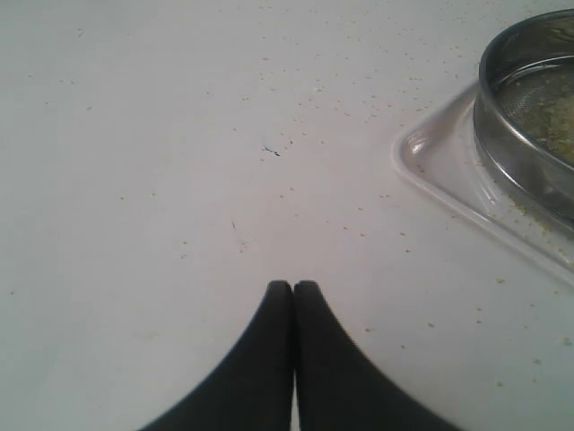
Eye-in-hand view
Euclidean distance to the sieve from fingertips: 11.6 in
